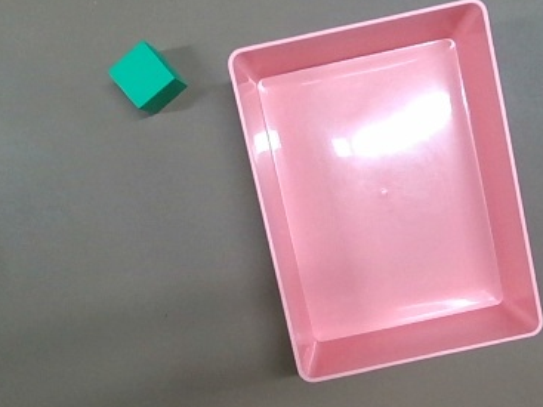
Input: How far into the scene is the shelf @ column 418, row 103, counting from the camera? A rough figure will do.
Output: I can't spot any shelf.
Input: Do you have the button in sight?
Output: no
